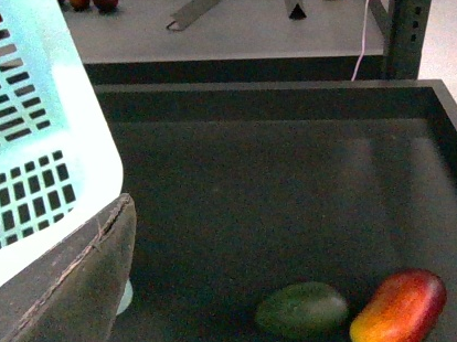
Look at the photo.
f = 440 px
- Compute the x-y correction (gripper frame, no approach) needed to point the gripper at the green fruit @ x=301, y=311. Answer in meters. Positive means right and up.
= 0.015, -0.338
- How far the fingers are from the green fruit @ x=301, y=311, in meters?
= 0.402
